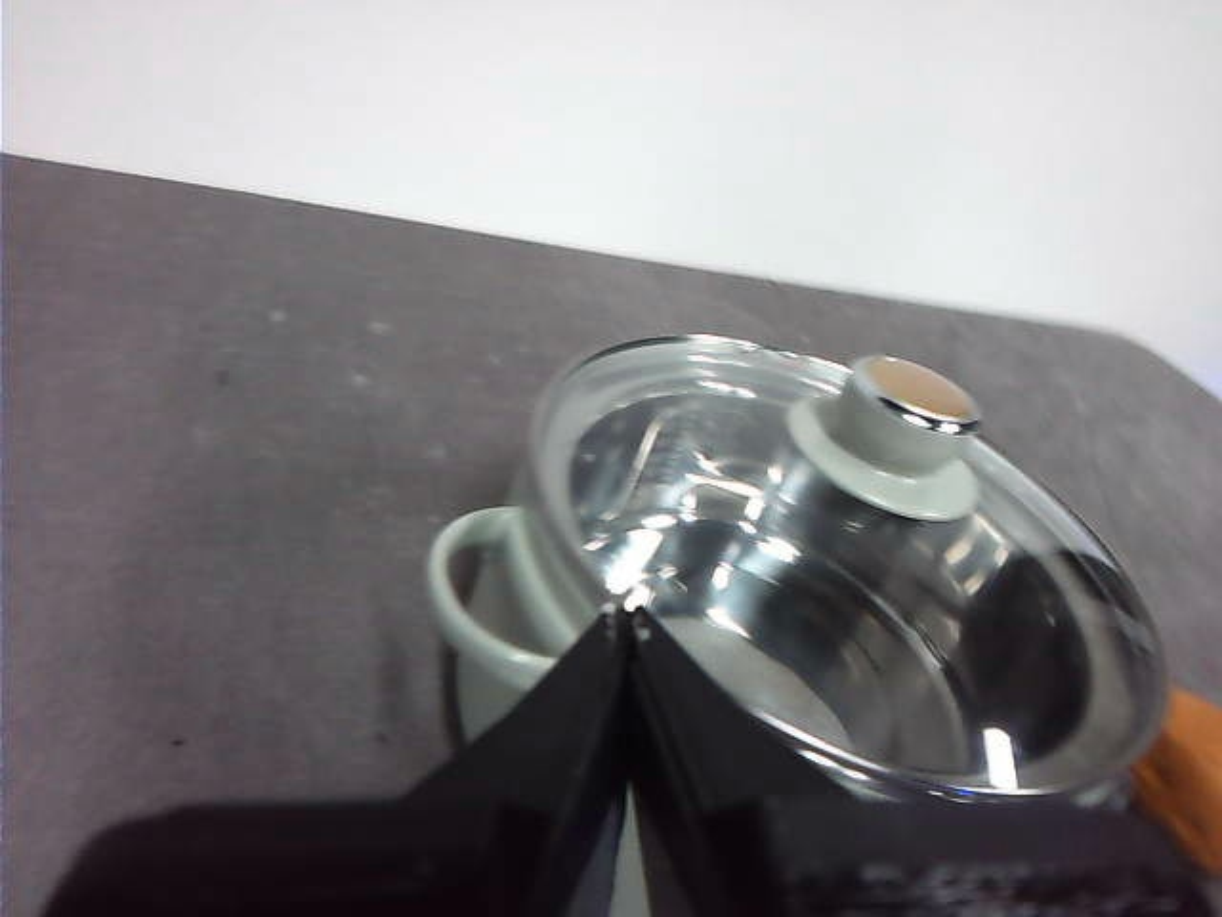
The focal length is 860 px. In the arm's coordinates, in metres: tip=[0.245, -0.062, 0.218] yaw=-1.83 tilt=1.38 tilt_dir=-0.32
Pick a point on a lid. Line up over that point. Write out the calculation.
Lid: pixel (726, 554)
Where the gripper would land: below the picture
Error right in the picture ~ 0.094 m
Error up in the picture ~ 0.231 m
Picture right, in the arm's axes = (cos(yaw), sin(yaw)) = (cos(-1.83), sin(-1.83)) = (-0.256, -0.967)
Picture up, in the arm's axes = (-sin(yaw), cos(yaw)) = (0.967, -0.256)
Move = error right * picture right + error up * picture up = 0.094 * (-0.256, -0.967) + 0.231 * (0.967, -0.256) = (0.199, -0.150) m
New position = tip + move = (0.245, -0.062) + (0.199, -0.150) = (0.444, -0.212) m
Length of the move = sqrt(0.199**2 + (-0.150)**2) = 0.249 m
Lined up to begin with (within 0.02 m)? 0.249 >= 0.02, so no
